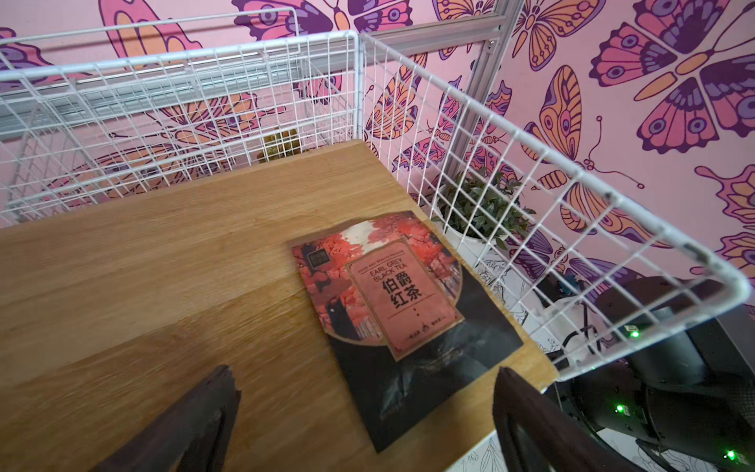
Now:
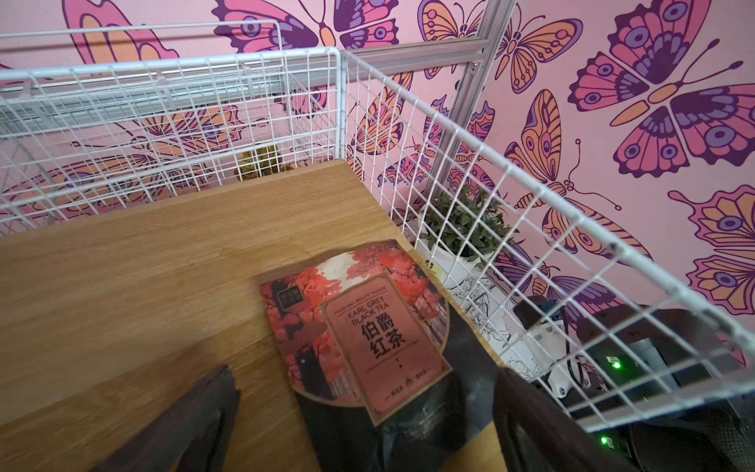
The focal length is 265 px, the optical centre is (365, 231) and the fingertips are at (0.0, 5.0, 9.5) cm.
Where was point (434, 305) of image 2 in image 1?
[448, 266]
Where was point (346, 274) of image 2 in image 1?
[367, 239]
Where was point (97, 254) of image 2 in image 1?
[150, 224]
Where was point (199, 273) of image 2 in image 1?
[237, 240]
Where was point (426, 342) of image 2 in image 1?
[440, 296]
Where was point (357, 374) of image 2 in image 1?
[379, 320]
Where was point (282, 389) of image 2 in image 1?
[315, 333]
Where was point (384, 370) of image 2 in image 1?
[403, 318]
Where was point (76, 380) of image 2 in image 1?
[146, 323]
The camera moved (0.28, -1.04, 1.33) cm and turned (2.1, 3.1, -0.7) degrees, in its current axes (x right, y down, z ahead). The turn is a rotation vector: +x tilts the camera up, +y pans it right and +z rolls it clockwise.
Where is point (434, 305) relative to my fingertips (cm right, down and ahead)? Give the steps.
In image 1: (448, 266)
Lens distortion: small, but non-square pixels can throw off triangulation
Estimated depth ≈ 12.7 cm
Right of the camera = (x − centre x) × depth ÷ focal length = (434 − 365) × 12.7 ÷ 265 = 3.3 cm
Down from the camera = (y − centre y) × depth ÷ focal length = (305 − 231) × 12.7 ÷ 265 = 3.5 cm
Offset = (right, down, depth) − fingertips = (3.3, 3.5, 12.7) − (0.0, 5.0, 9.5) = (3.3, -1.5, 3.2) cm
Between the fingers? no
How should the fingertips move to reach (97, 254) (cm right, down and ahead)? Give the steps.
In image 1: (150, 224)
Lens distortion: small
Without the rotation = (150, 224) rotated by (-2.1, -3.1, 0.7) degrees = (125, 231)
Parallax in x = 125 − 97 = 28 px
Pixels from centre = 125 − 365 = -240 px
Depth = (focal length × move right − pixels from centre × move ahead) ÷ parallax = (265 × 0.28 − (-240) × 1.33) ÷ 28 = (74.2 − (-319.2)) ÷ 28 = 393.4 ÷ 28 = 14.0 cm
Right of the camera = (x − centre x) × depth ÷ focal length = (97 − 365) × 14.0 ÷ 265 = -14.2 cm
Down from the camera = (y − centre y) × depth ÷ focal length = (254 − 231) × 14.0 ÷ 265 = 1.2 cm
Offset = (right, down, depth) − fingertips = (-14.2, 1.2, 14.0) − (0.0, 5.0, 9.5) = (-14.2, -3.8, 4.5) cm
Between the fingers? no
